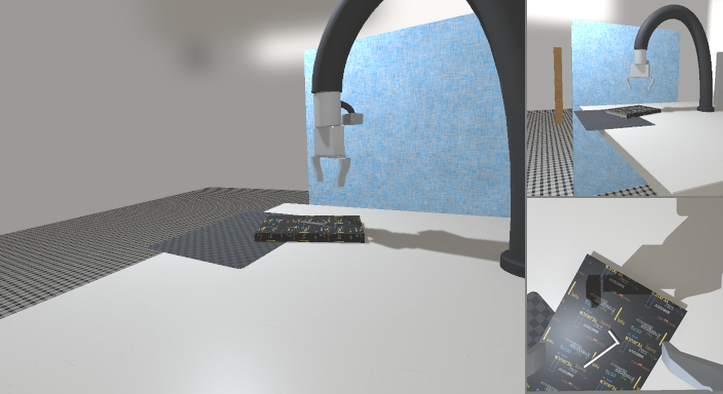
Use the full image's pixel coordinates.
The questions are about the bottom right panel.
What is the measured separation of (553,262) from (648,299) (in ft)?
0.496

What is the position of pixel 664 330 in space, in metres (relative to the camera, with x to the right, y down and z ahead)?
(0.057, 0.049, 0.234)

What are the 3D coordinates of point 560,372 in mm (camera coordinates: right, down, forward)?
(-94, 111, 229)

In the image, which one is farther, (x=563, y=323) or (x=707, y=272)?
(x=707, y=272)

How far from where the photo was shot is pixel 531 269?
23.5 centimetres

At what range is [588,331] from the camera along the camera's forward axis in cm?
22.8

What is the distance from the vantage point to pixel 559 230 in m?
0.234

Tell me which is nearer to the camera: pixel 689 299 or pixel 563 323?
pixel 563 323

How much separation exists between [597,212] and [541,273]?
12.4cm

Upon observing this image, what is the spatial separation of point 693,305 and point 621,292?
11.7 cm

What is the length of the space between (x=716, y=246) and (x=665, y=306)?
12.1 centimetres

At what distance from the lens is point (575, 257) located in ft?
0.782

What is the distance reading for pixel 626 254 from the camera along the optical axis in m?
0.243

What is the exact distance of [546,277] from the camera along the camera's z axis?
238 millimetres

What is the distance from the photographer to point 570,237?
0.774 feet

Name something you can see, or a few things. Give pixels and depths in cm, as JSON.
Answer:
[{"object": "hex key", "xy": [605, 350], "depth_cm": 22.6}, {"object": "book", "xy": [588, 335], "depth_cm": 22.8}]

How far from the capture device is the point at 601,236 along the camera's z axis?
239 millimetres
